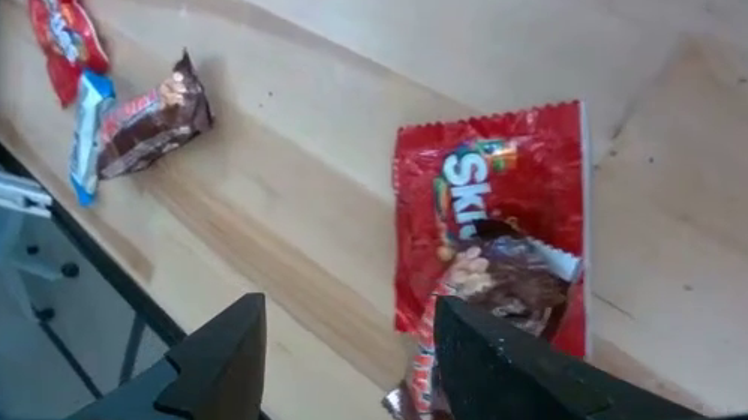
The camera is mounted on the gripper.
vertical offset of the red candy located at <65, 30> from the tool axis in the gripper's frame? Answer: In gripper coordinates, the vertical correction needed to align with the red candy located at <65, 30> is 7.1 cm up.
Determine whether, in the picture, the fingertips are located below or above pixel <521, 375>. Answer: In the picture, the fingertips are above pixel <521, 375>.
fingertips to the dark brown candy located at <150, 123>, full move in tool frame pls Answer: It's 9.5 cm left, 2.3 cm up and 15.4 cm forward.
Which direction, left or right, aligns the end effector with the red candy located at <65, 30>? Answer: Left, as far as I can tell.
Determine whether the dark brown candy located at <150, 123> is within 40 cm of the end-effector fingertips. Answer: yep
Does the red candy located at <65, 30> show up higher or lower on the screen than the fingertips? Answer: The red candy located at <65, 30> is higher in the frame.
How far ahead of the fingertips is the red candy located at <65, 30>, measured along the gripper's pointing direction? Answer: 22.9 cm.
